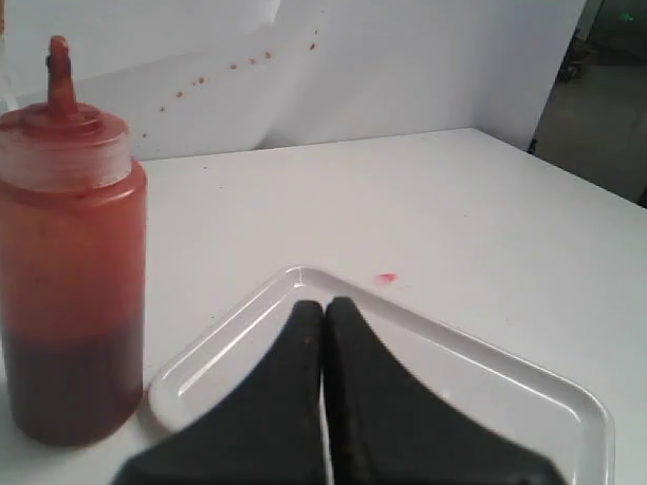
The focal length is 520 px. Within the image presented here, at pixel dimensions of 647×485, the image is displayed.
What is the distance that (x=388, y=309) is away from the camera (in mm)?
421

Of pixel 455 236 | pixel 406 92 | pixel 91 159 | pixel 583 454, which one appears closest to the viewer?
pixel 91 159

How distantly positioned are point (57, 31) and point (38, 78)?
44mm

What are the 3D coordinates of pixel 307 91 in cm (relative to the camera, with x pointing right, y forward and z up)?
(-2.1, 65.0, 19.1)

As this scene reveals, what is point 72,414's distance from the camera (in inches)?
10.47

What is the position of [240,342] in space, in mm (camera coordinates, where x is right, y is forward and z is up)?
(-57, 361, -69)

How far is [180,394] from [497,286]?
30.6 centimetres

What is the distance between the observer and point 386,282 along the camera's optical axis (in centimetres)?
46.2

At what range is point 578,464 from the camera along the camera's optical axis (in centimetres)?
32.4

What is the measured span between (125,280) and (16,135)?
80 mm

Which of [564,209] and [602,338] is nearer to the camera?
[602,338]

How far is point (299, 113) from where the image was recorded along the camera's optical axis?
663mm

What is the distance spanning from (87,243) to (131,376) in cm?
9.9

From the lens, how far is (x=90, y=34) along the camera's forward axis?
1.468 ft

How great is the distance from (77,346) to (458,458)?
0.229 meters

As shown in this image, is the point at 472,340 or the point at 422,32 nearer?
the point at 472,340

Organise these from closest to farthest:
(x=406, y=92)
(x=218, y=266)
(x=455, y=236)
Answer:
1. (x=218, y=266)
2. (x=455, y=236)
3. (x=406, y=92)

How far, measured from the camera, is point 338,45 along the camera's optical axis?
639mm

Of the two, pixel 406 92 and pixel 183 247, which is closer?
pixel 183 247

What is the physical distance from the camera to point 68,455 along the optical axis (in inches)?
10.71

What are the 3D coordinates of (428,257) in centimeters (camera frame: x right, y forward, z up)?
(10.4, 51.5, -1.4)

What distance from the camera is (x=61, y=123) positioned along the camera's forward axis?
21.2 cm

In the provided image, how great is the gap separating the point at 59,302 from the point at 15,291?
1.9 centimetres
